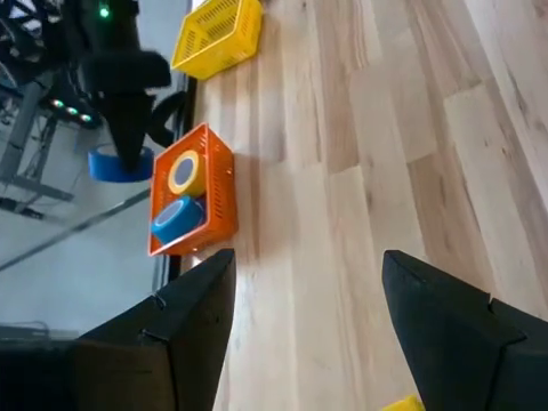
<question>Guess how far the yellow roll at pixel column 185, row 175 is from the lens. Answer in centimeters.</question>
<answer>48.7 centimeters.</answer>
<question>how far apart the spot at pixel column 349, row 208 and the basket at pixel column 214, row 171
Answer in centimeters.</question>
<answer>I get 18.0 centimeters.</answer>
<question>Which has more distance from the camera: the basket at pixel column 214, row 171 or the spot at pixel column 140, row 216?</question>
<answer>The spot at pixel column 140, row 216 is farther.</answer>
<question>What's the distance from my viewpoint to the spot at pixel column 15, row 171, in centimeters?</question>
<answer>About 292.9 centimeters from the camera.</answer>
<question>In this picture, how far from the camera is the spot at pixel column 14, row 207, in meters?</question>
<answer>Around 3.245 meters.</answer>
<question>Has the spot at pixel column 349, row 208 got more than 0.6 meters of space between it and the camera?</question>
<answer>nope</answer>
